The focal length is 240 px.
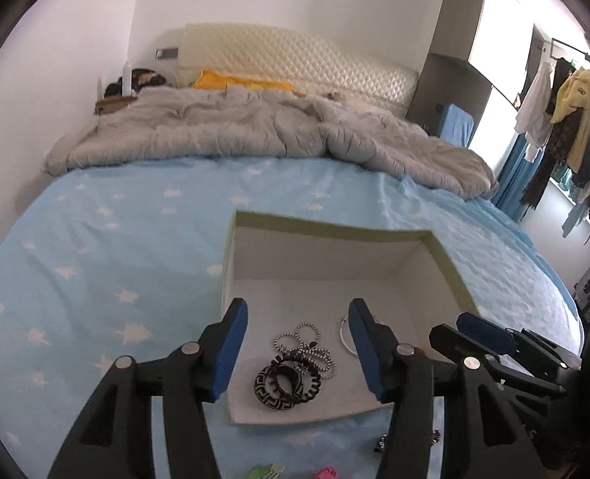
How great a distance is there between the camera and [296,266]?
0.278 m

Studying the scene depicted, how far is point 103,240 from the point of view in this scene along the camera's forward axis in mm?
275

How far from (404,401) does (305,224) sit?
0.614 feet

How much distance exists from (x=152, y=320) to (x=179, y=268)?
0.263ft

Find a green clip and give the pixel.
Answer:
[266,475]

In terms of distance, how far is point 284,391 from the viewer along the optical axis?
19.0 cm

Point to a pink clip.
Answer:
(325, 477)

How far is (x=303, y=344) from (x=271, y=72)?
1560 mm

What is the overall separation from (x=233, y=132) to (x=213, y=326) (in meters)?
0.516

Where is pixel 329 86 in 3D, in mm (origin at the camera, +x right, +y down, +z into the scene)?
(228, -1036, 1353)

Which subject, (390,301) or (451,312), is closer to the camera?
(451,312)

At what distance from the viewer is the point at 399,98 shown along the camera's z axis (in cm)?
145.6

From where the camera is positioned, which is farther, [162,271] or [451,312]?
[162,271]

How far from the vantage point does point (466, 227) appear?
1.807 ft

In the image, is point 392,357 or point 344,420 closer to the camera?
point 392,357

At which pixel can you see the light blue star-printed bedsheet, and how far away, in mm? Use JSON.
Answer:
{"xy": [107, 259], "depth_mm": 254}

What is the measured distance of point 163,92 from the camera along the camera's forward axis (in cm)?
74.2

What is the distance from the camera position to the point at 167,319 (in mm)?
224

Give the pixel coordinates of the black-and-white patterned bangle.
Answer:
(287, 390)

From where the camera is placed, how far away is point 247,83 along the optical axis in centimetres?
116.0

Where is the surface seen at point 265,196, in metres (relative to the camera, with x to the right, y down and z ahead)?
(-0.055, -0.080, 0.435)
